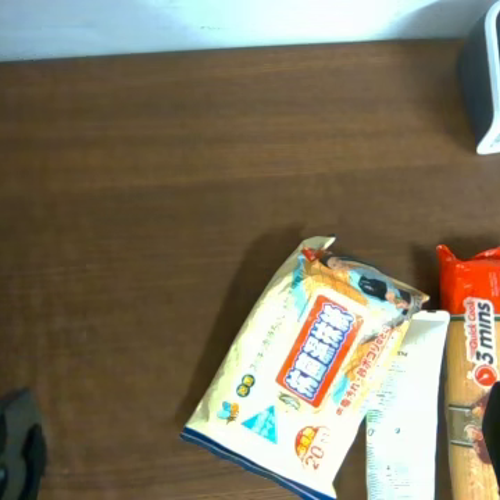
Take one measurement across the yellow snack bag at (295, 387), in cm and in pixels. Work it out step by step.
Real span ~ 19.1 cm
Edge pixels: (254, 472), (357, 263)
Span in pixels = sqrt((357 - 254)**2 + (472 - 263)**2) = 233 px
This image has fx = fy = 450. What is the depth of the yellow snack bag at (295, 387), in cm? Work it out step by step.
Distance from the camera = focal length * real span / span in pixels = 450 * 19.1 / 233 = 36.9 cm
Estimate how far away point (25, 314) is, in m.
0.408
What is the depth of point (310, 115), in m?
0.468
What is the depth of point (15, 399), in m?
0.087
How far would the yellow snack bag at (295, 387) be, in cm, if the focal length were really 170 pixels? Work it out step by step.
Distance from the camera = focal length * real span / span in pixels = 170 * 19.1 / 233 = 13.9 cm
